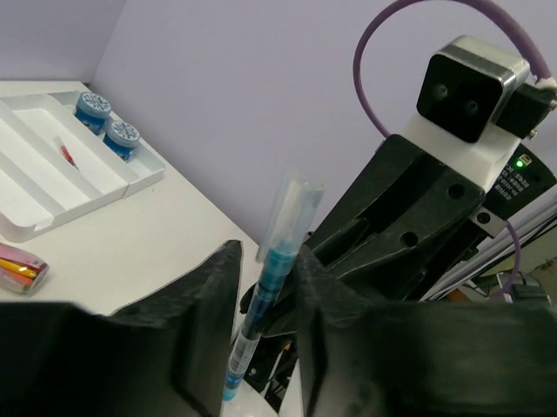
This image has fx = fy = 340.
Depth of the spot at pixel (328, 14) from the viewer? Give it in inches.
It's roughly 26.8 inches from the lens.

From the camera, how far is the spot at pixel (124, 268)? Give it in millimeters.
Somewhere near 574 millimeters.

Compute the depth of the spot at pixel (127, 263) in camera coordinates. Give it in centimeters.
Maybe 58.3 centimeters.

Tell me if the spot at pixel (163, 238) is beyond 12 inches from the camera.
Yes.

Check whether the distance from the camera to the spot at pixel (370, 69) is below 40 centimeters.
No.

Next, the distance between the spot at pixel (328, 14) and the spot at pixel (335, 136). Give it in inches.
9.6 inches or so.

